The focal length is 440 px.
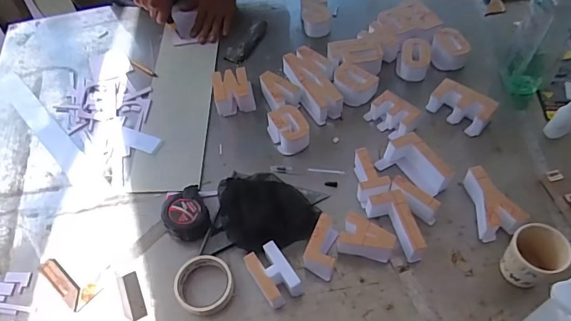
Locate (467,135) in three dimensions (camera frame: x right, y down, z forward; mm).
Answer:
(358, -50, 873)

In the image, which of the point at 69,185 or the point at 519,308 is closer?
the point at 519,308

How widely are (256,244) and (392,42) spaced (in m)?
0.56

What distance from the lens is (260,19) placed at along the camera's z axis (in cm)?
110.0

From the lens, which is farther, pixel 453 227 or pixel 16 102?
pixel 16 102

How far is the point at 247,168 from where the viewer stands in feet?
2.79

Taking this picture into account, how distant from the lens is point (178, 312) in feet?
2.23

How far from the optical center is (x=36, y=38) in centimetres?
113.1

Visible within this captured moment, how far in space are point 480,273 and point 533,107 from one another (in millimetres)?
408

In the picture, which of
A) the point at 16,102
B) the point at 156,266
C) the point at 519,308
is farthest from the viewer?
the point at 16,102

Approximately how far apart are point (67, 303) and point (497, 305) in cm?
67.5

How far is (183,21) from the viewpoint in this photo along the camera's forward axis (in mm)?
1067

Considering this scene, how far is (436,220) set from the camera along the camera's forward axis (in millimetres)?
748

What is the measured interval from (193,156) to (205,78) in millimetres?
218

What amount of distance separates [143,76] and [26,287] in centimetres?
51.0

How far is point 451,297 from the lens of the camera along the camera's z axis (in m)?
0.67

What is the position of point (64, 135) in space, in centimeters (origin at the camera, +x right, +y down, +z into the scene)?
(-46.5, -5.3, 91.1)

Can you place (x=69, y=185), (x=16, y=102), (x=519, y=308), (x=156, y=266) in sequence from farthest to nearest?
1. (x=16, y=102)
2. (x=69, y=185)
3. (x=156, y=266)
4. (x=519, y=308)

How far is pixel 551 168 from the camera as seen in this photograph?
816 mm

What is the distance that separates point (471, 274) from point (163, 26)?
878 mm

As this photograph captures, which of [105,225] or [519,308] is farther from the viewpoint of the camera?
[105,225]

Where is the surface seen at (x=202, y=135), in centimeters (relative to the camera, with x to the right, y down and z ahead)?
(-17.0, -5.2, 89.0)

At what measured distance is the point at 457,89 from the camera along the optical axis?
88.1 centimetres
